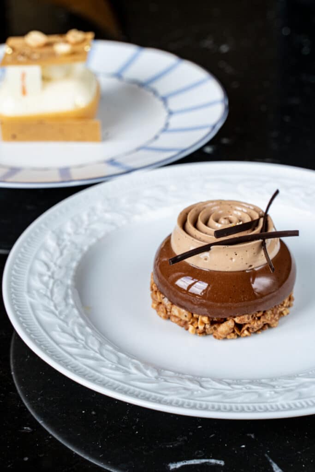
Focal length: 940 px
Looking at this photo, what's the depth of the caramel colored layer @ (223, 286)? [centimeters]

Somewhere near 47.6 cm.

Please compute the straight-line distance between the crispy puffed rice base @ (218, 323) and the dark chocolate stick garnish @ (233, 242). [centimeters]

Around 4.4 cm.

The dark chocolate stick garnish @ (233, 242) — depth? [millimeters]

Approximately 473 mm.

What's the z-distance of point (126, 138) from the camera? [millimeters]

Looks like 714 mm.

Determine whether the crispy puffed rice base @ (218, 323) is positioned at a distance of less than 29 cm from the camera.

no

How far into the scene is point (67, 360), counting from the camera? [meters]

About 0.449 m.

